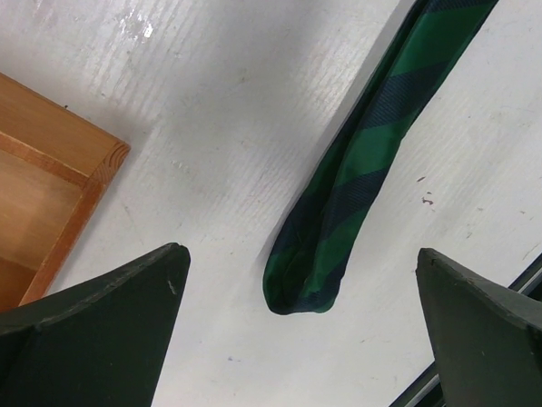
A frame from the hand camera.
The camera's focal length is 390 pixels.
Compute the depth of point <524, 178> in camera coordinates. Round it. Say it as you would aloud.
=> Twenty-three centimetres.
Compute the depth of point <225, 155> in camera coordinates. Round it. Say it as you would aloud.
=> Twenty-one centimetres.
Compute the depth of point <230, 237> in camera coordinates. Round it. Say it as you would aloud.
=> Twenty-three centimetres.
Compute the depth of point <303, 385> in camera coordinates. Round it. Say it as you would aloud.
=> Twenty-nine centimetres.
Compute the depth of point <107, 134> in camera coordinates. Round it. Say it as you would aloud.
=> Twenty centimetres.
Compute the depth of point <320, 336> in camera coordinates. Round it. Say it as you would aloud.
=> Twenty-seven centimetres.
